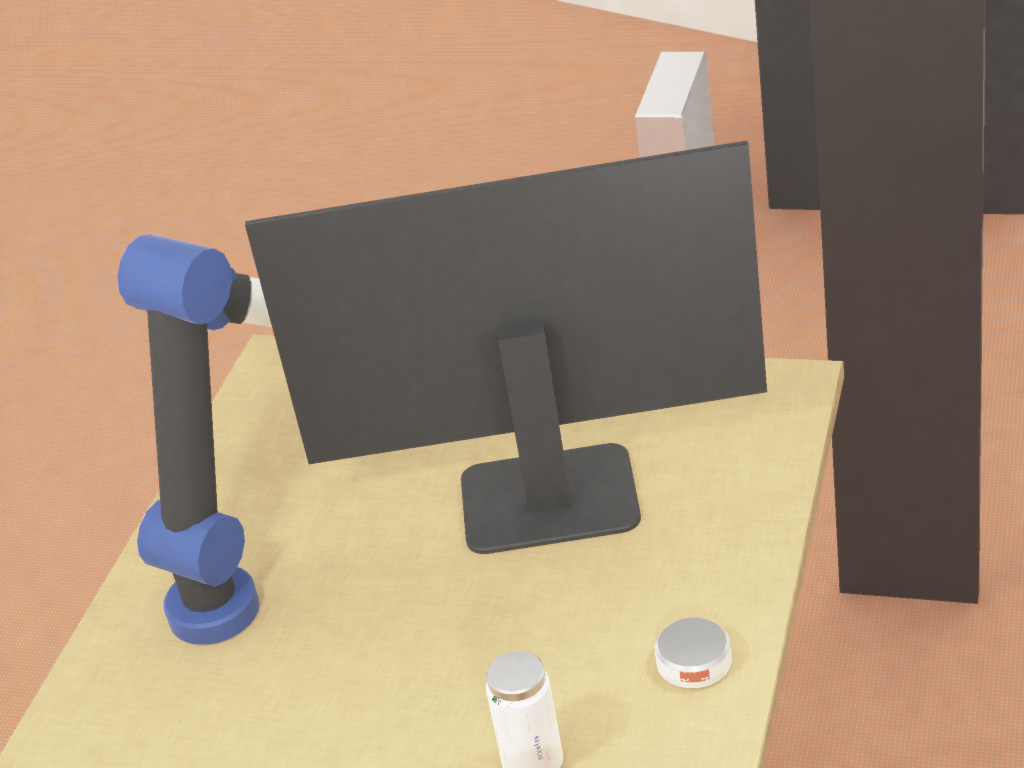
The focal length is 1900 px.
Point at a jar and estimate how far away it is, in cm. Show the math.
Position in the image: (523, 712)
Endpoints: (492, 717), (553, 706)
Size in pixels = sqrt((553 - 492)^2 + (717 - 706)^2) = 62 px
Actual size ≈ 6.5 cm
Distance from the camera = focal length * actual size / size in pixels = 1900 * 6.5 / 62 = 199.2 cm
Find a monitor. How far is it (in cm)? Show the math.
Position in the image: (520, 325)
Endpoints: (291, 399), (761, 324)
Size in pixels = sqrt((761 - 291)^2 + (399 - 324)^2) = 476 px
Actual size ≈ 57.0 cm
Distance from the camera = focal length * actual size / size in pixels = 1900 * 57.0 / 476 = 227.5 cm
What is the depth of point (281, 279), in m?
2.19
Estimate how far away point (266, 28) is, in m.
5.79
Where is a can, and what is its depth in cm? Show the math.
Position in the image: (693, 653)
Endpoints: (656, 657), (730, 648)
Size in pixels = sqrt((730 - 656)^2 + (657 - 648)^2) = 75 px
Actual size ≈ 8.2 cm
Distance from the camera = focal length * actual size / size in pixels = 1900 * 8.2 / 75 = 207.7 cm
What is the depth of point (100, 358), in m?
4.50
